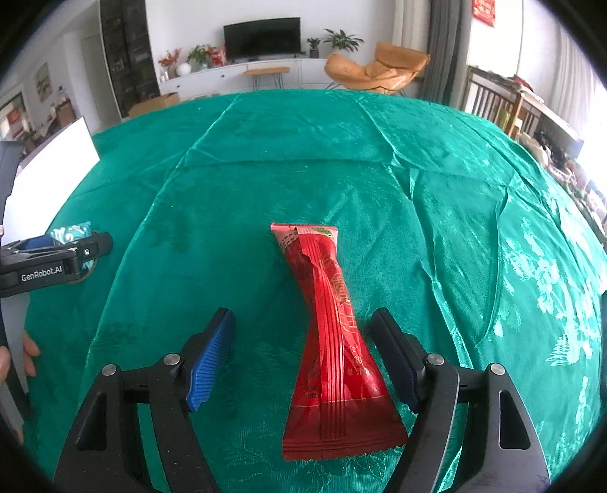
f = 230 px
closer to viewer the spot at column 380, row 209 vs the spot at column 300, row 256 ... the spot at column 300, row 256
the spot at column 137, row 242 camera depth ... 0.159 m
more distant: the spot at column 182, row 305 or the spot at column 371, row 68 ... the spot at column 371, row 68
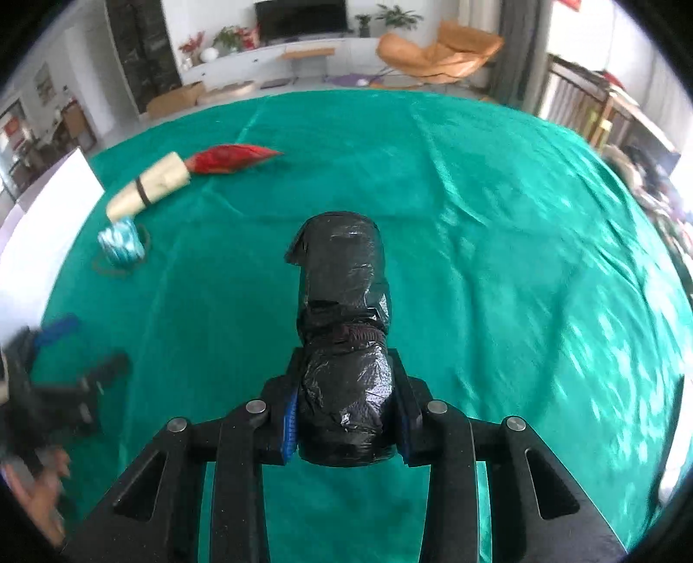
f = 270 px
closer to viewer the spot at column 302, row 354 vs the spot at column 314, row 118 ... the spot at column 302, row 354
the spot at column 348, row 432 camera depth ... 0.076 m
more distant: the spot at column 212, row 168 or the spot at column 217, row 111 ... the spot at column 217, row 111
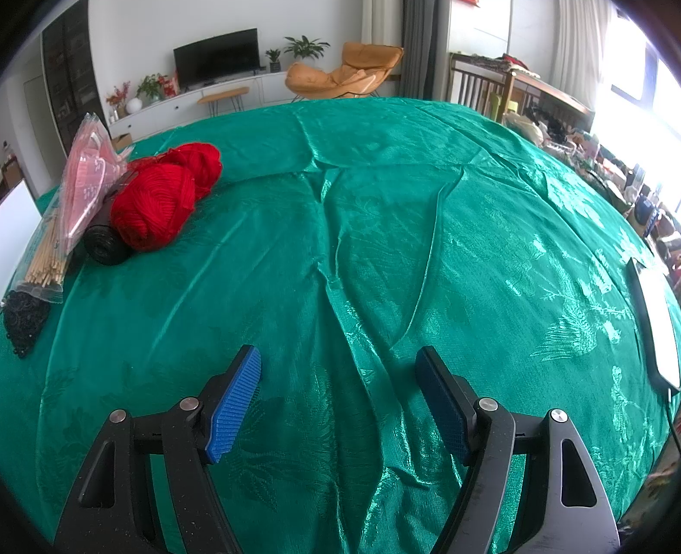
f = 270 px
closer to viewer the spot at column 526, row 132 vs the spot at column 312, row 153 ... the spot at column 312, row 153
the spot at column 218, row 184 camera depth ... 0.235 m
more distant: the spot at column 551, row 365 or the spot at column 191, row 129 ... the spot at column 191, row 129
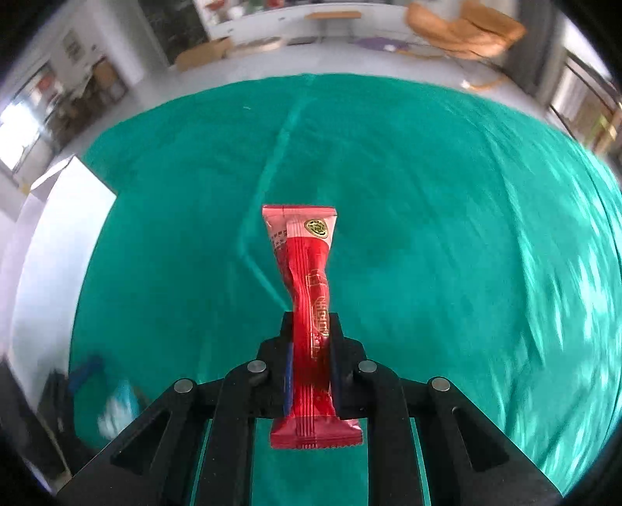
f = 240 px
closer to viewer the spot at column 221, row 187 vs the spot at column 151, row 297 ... the spot at column 151, row 297
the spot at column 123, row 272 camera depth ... 0.193 m
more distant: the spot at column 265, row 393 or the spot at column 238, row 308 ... the spot at column 238, row 308
